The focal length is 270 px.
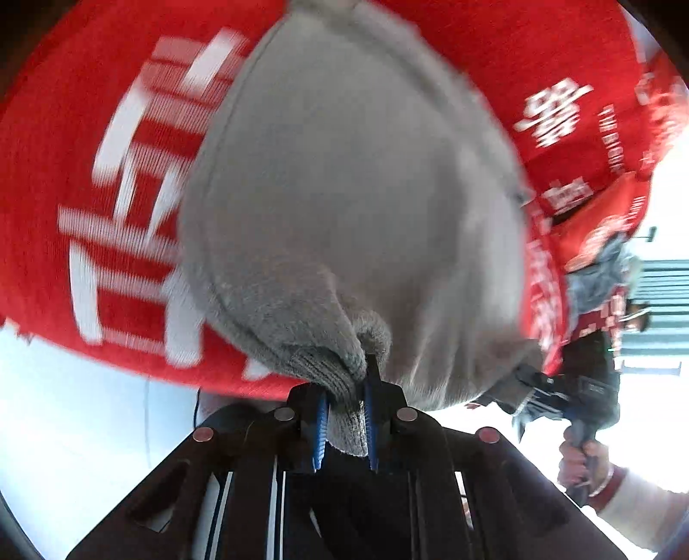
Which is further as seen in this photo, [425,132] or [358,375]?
[425,132]

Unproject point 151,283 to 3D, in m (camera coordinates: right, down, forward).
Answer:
(-0.101, -0.005, 0.112)

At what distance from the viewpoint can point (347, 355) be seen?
10.0 centimetres

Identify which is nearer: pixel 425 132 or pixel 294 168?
pixel 294 168

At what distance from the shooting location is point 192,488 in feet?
0.147

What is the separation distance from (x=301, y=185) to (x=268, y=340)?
8.3 cm

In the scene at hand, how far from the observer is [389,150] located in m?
0.167

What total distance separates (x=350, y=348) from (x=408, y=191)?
12.8cm

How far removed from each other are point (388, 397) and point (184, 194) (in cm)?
12.5

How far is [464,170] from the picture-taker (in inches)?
8.67

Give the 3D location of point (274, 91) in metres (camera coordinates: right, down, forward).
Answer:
(-0.044, -0.124, 0.125)

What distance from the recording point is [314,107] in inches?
5.41

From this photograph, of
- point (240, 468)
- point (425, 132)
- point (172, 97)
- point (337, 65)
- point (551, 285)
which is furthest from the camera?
point (551, 285)

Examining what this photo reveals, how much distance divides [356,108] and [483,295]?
20.8cm

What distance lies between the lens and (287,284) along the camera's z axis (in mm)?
117

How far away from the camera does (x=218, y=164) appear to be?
0.112 m

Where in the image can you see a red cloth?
(86,129)

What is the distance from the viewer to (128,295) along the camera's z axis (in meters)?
0.106

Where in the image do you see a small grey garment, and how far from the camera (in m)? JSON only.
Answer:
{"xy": [344, 194], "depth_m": 0.149}
